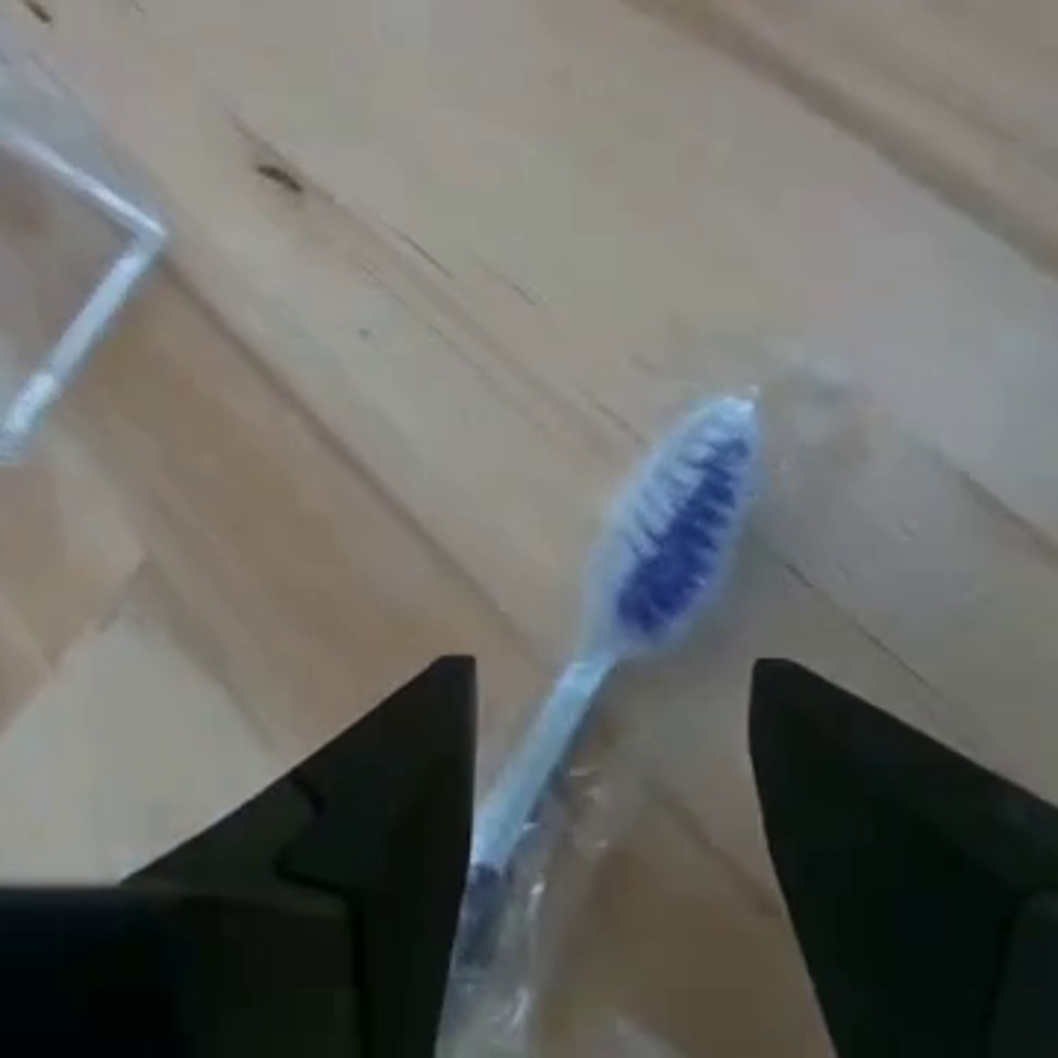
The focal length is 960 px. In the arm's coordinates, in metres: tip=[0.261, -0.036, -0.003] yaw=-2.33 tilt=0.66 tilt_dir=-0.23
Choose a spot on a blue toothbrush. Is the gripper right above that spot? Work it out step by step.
Blue toothbrush: at (665, 548)
Where the gripper would land: (642, 699)
Offset right in the picture ≈ 0.005 m
Offset up in the picture ≈ 0.018 m
Picture right, in the arm's axes = (cos(yaw), sin(yaw)) = (cos(-2.33), sin(-2.33)) = (-0.688, -0.725)
Picture up, in the arm's axes = (-sin(yaw), cos(yaw)) = (0.725, -0.688)
Move = offset right × picture right + offset up × picture up = 0.005 × (-0.688, -0.725) + 0.018 × (0.725, -0.688) = (0.010, -0.016) m
Target = tip + move = (0.261, -0.036) + (0.010, -0.016) = (0.271, -0.052) m
Distance to move = √(0.010² + (-0.016)²) = 0.019 m
Lined up (within 0.02 m)? 0.019 < 0.02, so yes
